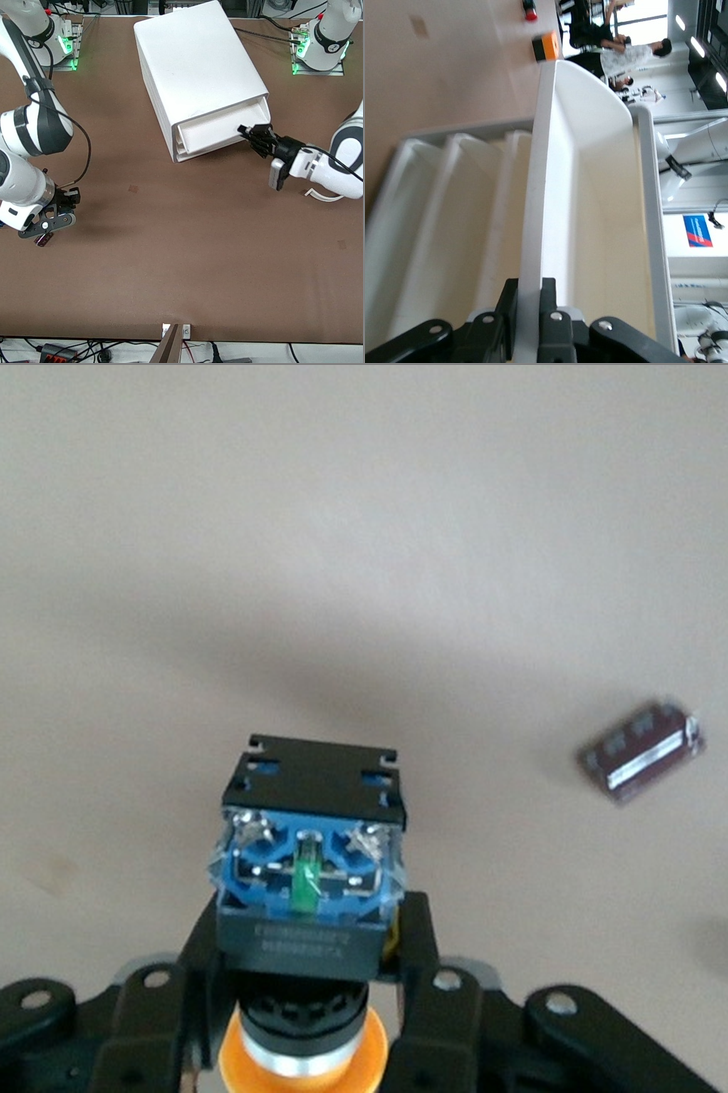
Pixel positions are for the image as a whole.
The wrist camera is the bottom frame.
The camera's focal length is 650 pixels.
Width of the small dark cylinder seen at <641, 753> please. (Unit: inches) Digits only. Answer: 1.3
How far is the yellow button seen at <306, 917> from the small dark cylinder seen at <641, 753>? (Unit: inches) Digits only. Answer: 9.0
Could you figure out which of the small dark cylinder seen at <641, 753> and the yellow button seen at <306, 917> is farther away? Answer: small dark cylinder
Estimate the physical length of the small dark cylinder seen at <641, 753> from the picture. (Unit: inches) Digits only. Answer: 2.3
